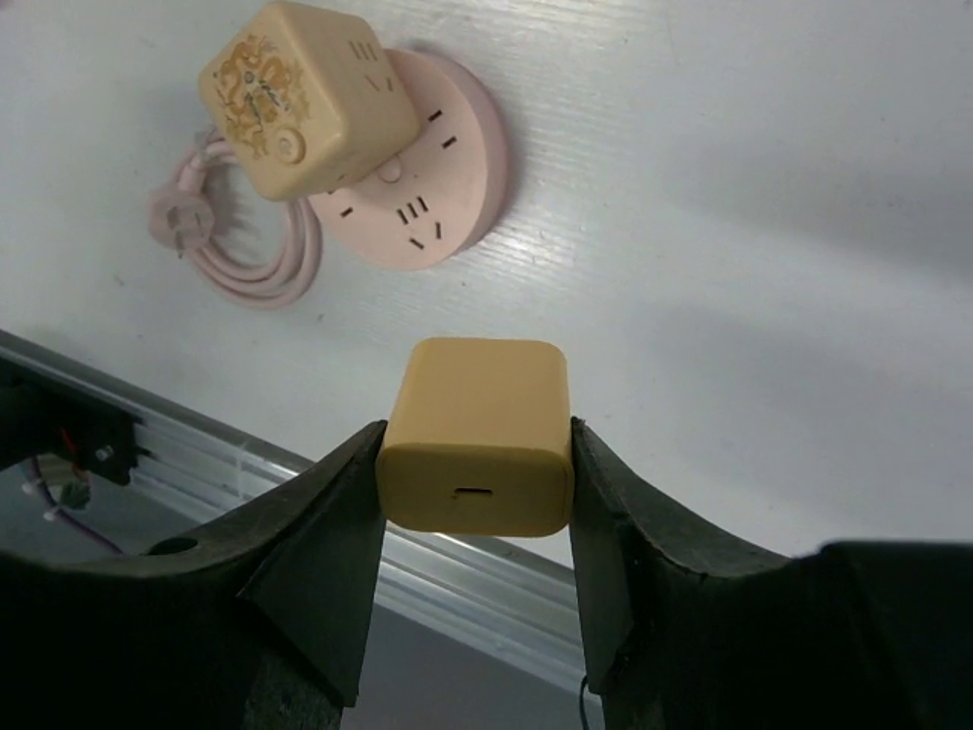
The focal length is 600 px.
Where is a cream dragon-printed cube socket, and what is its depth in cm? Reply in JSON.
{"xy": [309, 102], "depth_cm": 21.6}
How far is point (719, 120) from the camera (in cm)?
25.0
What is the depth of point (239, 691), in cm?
6.7
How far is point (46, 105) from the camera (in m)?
0.38
